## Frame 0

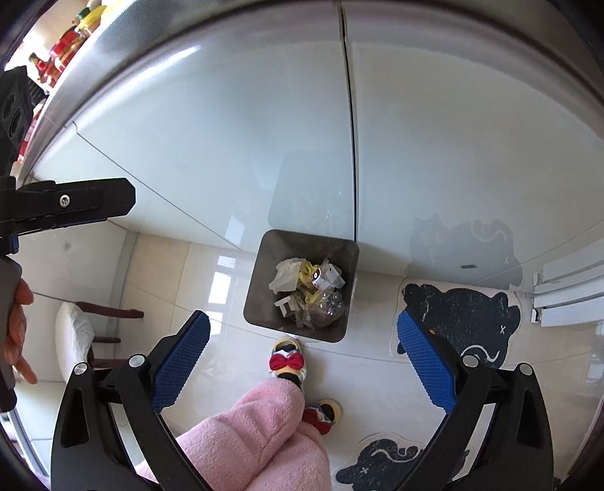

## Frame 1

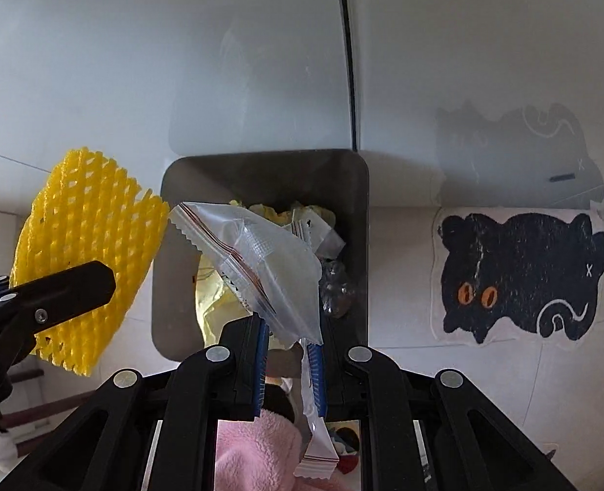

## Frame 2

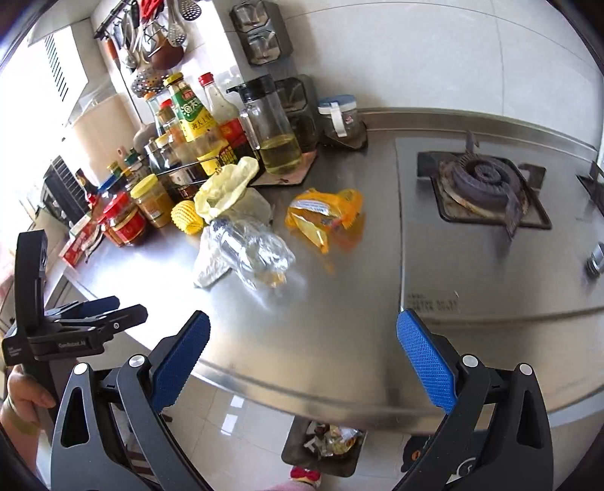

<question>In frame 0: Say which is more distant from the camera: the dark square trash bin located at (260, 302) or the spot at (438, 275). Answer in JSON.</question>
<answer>{"answer": "spot at (438, 275)"}</answer>
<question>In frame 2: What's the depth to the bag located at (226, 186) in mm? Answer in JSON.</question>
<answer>{"answer_mm": 311}</answer>
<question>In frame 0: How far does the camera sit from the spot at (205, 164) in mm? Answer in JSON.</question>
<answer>{"answer_mm": 261}</answer>
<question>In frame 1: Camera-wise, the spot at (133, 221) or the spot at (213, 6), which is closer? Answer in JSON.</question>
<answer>{"answer": "spot at (213, 6)"}</answer>
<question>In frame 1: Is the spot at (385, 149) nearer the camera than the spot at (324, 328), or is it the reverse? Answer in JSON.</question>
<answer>{"answer": "spot at (324, 328)"}</answer>
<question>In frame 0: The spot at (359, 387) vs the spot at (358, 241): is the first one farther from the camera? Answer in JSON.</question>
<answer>{"answer": true}</answer>
